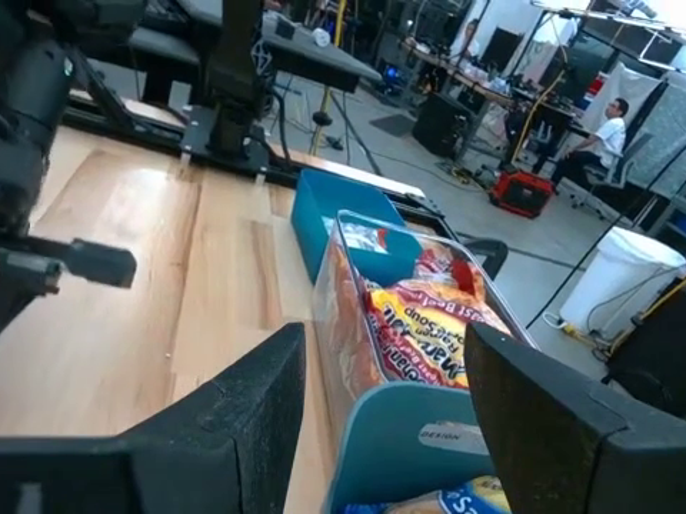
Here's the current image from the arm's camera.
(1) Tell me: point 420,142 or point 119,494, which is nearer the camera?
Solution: point 119,494
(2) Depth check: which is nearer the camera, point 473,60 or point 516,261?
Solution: point 516,261
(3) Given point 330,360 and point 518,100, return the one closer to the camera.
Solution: point 330,360
